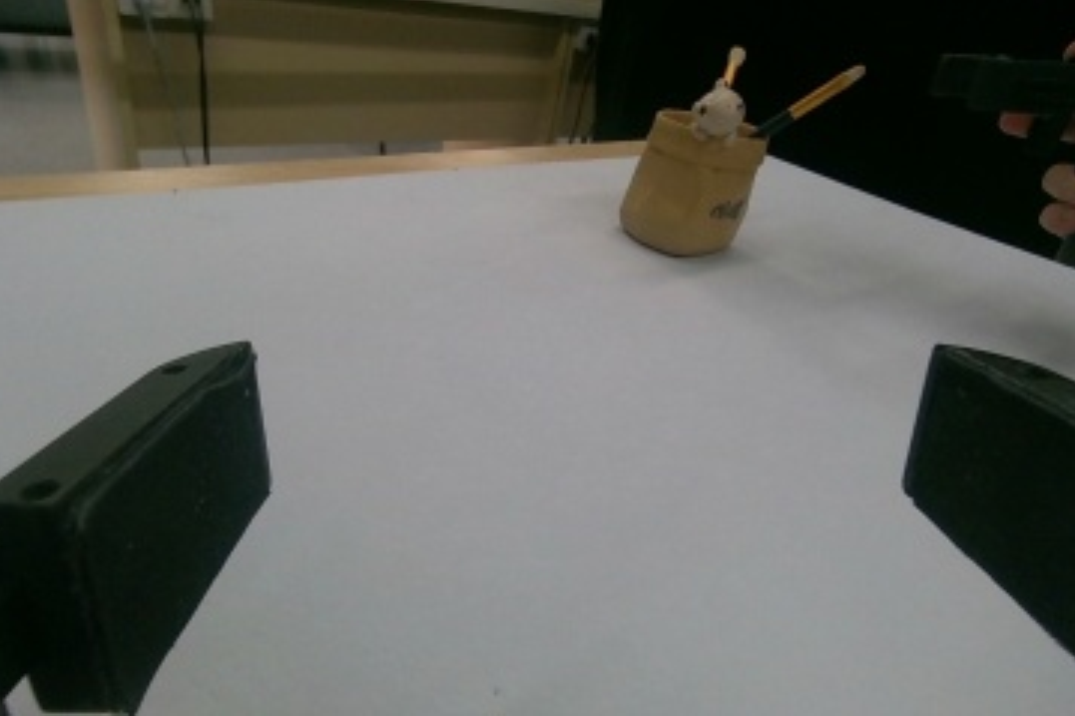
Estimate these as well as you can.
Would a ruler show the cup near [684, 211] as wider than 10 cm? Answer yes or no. No
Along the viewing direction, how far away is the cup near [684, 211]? The depth is 40.0 cm.
